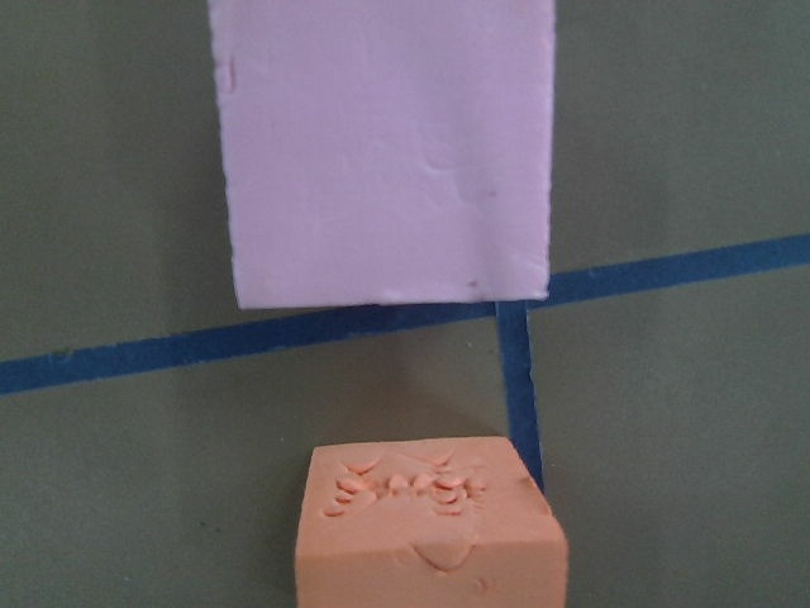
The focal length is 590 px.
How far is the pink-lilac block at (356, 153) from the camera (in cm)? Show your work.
Real span ≈ 6.2 cm
Edge pixels: (223, 153), (551, 153)
Span in pixels = 551 - 223 = 328 px
Depth = focal length · real span / span in pixels = 590 · 6.2 / 328 = 11.2 cm
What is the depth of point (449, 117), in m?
0.112
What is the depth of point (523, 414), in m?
0.188
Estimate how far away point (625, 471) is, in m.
0.196
